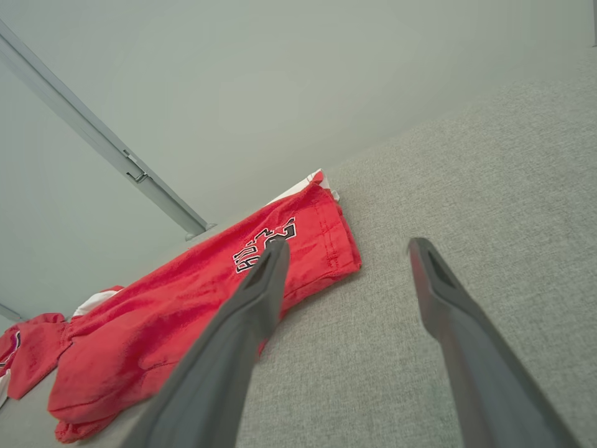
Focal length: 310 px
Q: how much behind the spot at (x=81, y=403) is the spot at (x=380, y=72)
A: 0.309 m
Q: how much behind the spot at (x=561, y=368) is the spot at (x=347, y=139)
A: 0.520 m
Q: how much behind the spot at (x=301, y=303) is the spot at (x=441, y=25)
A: 0.251 m
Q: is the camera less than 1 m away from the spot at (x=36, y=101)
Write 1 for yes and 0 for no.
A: 1
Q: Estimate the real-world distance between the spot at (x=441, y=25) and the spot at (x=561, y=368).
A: 0.545 m
